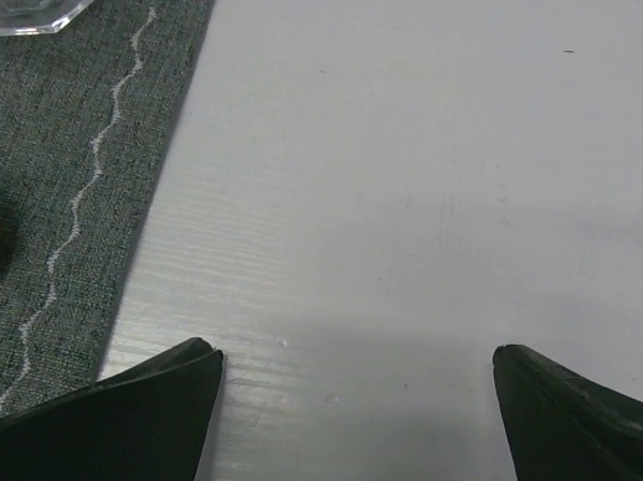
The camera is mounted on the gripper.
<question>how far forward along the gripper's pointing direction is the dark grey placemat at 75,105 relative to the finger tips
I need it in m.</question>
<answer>About 0.077 meters</answer>
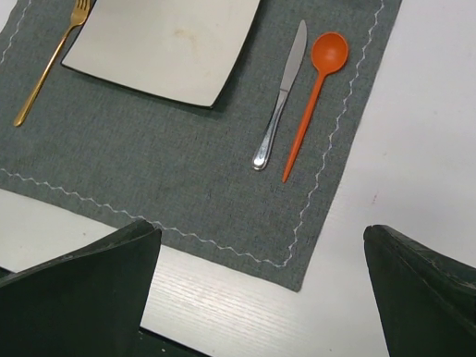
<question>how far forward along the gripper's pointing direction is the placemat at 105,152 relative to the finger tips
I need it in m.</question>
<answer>About 0.226 meters</answer>
